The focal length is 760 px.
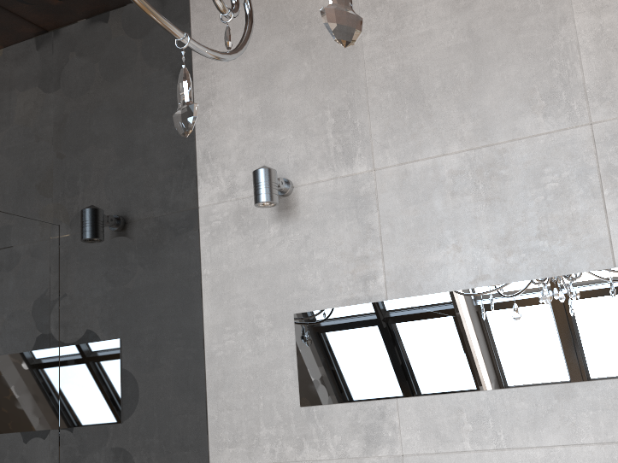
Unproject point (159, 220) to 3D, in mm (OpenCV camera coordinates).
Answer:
(-621, -45, 3202)

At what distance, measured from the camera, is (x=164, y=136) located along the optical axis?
3.33 m

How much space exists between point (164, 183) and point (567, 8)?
1785 mm

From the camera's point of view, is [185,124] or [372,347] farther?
[372,347]

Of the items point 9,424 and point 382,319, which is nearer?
point 9,424

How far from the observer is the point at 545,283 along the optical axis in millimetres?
2703

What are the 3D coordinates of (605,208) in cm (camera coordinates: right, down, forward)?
(106, -8, 266)

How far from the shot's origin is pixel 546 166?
2.78 m

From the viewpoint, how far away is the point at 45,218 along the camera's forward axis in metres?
2.64

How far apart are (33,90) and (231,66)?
1.06 metres

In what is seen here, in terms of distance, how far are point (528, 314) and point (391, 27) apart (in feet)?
4.37

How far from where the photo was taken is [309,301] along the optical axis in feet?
10.3

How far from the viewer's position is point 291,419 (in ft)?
10.1

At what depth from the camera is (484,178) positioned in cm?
288

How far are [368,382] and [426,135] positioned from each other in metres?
1.01

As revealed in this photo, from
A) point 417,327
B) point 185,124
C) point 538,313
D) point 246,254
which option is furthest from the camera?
point 246,254

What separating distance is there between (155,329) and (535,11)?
6.39 feet

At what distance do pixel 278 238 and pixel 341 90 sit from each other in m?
0.69

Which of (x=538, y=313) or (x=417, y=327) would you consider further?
(x=417, y=327)

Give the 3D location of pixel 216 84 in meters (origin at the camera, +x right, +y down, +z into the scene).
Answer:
(-0.43, -0.68, 3.54)

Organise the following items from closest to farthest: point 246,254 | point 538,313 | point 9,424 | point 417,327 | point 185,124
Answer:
1. point 185,124
2. point 9,424
3. point 538,313
4. point 417,327
5. point 246,254

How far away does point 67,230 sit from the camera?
8.94ft

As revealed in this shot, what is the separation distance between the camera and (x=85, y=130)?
114 inches
